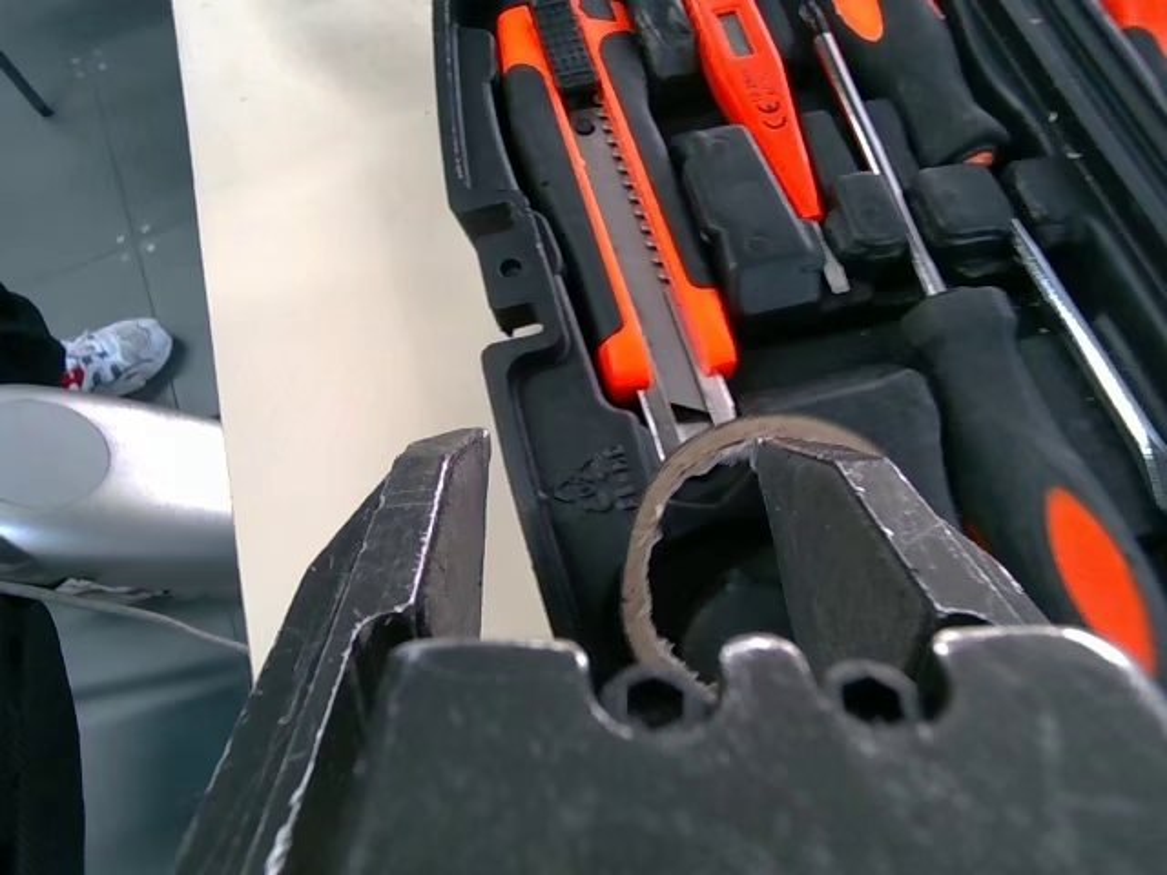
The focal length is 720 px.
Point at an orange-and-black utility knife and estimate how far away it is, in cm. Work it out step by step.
Pixel: (589, 144)
Edges: (558, 239), (681, 199)
Span in the image = √((681 - 558)² + (239 - 199)²) = 129 px
Real span ≈ 3.1 cm
Distance from the camera = focal length · real span / span in the image = 720 · 3.1 / 129 = 17.3 cm
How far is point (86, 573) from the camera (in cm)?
34.1
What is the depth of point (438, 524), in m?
0.074
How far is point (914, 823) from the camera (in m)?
0.044
